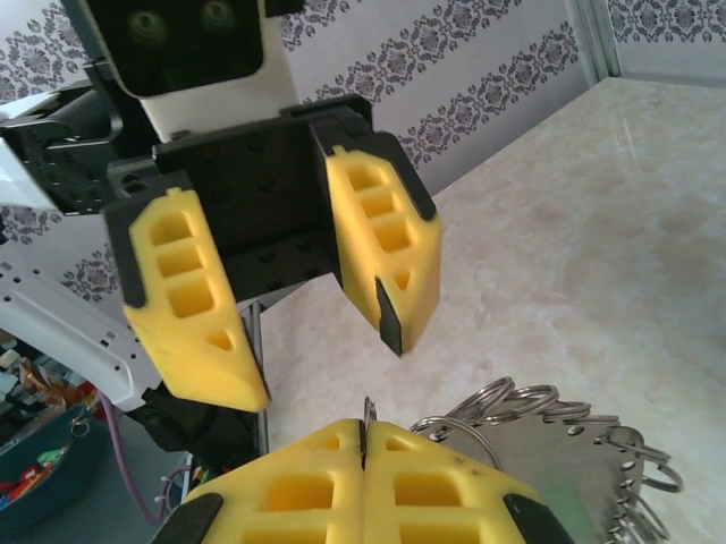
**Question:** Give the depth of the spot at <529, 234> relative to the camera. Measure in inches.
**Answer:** The spot at <529, 234> sits about 21.7 in away.

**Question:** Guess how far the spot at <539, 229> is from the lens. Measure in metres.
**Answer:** 0.547 m.

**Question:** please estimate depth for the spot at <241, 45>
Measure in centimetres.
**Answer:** About 13.4 cm.

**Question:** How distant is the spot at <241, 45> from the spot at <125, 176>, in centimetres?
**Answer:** It comes to 5.8 cm.

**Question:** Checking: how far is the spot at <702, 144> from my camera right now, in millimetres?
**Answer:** I'd say 500 mm.

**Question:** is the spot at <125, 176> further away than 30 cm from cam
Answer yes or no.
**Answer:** No.

